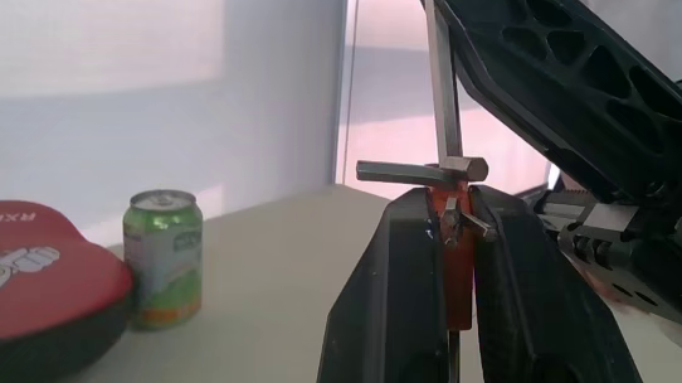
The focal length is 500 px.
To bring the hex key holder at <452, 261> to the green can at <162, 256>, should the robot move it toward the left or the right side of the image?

Left

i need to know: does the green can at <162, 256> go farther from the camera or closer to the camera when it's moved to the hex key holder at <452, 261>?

Closer

